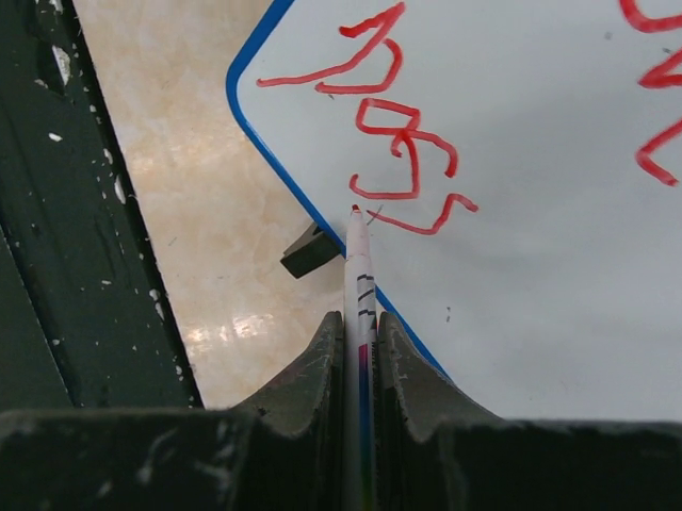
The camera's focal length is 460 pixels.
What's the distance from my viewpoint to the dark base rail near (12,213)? Roughly 25.0 cm
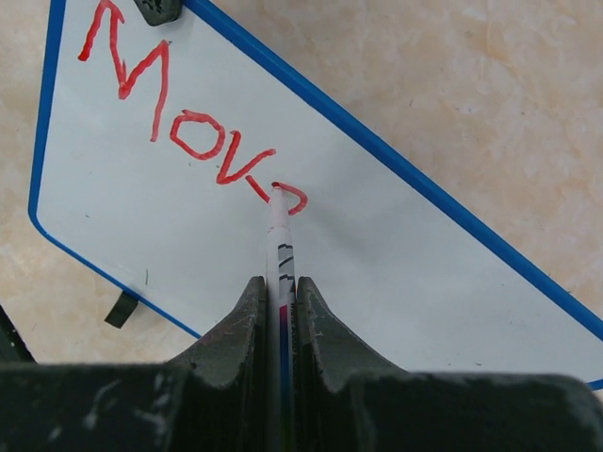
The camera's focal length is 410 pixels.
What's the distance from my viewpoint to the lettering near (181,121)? Roughly 17.9 cm
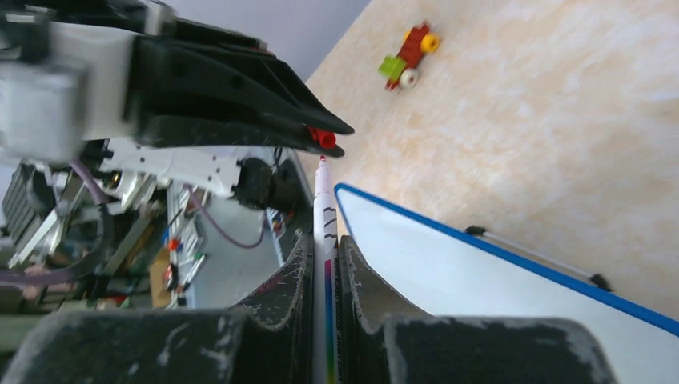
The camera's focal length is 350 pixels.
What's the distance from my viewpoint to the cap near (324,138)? Roughly 23.0 cm
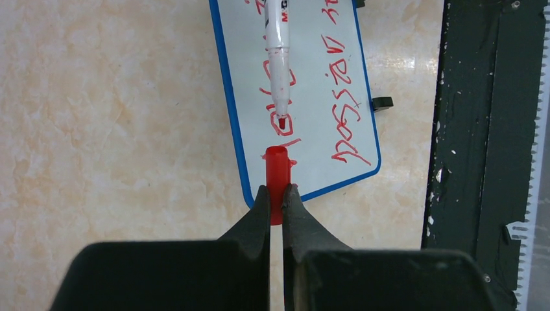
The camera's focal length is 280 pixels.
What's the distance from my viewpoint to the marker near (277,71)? Roughly 11.6 cm
